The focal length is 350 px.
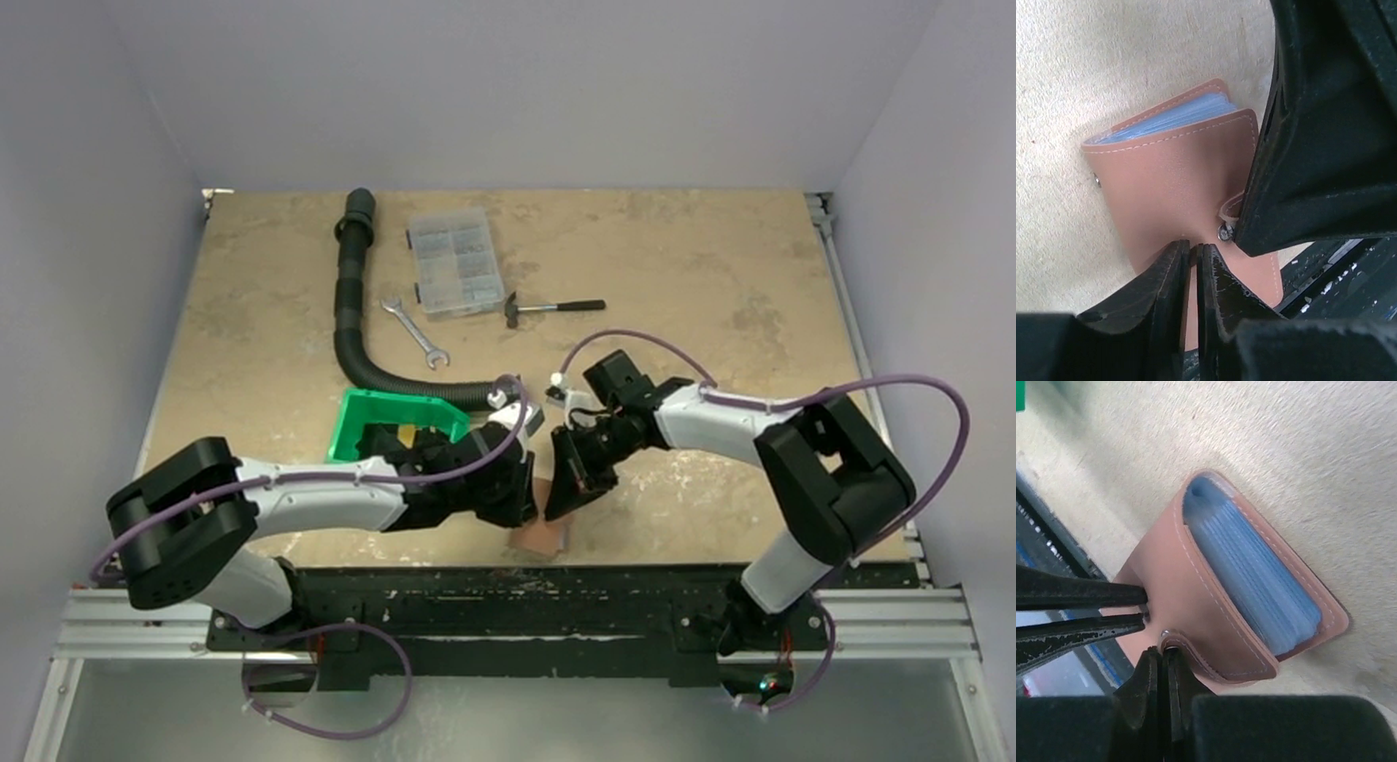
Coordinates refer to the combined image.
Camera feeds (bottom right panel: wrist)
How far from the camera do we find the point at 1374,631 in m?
0.12

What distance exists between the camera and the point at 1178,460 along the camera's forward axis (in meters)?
0.14

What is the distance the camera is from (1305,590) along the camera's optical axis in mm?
120

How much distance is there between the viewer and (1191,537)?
0.12 metres

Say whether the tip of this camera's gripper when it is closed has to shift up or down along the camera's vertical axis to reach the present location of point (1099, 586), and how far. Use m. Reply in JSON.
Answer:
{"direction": "up", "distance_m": 0.023}

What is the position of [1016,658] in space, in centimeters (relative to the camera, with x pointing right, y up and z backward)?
(-6.2, -2.8, -10.6)

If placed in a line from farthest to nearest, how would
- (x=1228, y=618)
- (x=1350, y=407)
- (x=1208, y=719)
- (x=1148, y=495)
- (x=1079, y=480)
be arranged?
(x=1079, y=480) → (x=1148, y=495) → (x=1228, y=618) → (x=1350, y=407) → (x=1208, y=719)

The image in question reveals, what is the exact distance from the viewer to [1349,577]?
0.11 m

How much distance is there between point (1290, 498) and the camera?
4.46 inches

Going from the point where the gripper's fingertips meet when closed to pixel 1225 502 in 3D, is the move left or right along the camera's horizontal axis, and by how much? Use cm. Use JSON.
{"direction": "right", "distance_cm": 2.5}

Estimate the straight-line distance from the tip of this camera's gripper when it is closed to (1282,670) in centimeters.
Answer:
5.3

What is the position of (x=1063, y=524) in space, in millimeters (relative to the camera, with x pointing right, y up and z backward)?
(-105, 34, -243)

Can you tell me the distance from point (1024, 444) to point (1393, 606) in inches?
9.38

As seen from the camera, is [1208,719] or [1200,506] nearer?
[1208,719]

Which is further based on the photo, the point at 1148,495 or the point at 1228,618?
the point at 1148,495

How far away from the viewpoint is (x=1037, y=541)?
0.939ft

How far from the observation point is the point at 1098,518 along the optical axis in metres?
0.20

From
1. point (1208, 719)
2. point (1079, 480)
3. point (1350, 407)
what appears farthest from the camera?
point (1079, 480)

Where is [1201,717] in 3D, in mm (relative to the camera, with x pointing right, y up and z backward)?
(-1, -15, -35)

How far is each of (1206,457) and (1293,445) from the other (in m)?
0.04

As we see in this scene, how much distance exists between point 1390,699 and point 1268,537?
0.07m

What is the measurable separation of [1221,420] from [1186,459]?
0.02 metres

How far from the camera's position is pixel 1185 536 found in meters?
0.12

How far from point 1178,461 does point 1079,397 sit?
0.225 feet

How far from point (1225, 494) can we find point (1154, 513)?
48mm

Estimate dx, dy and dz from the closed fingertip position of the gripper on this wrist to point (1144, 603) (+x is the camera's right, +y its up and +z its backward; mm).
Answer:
(-10, 14, -3)

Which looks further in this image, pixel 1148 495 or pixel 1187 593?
pixel 1148 495
